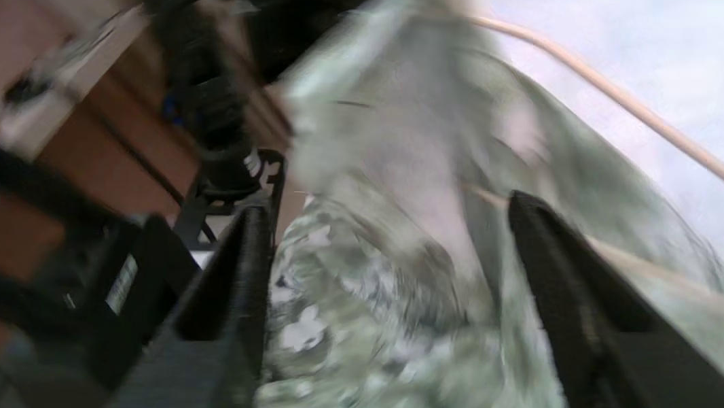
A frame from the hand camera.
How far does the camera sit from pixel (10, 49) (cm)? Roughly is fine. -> 125 cm
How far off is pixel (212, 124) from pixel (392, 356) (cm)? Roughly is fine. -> 39 cm
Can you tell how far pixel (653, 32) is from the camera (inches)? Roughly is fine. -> 20 in
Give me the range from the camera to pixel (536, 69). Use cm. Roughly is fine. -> 55 cm
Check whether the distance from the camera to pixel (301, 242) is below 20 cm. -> no
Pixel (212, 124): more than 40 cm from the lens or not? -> yes
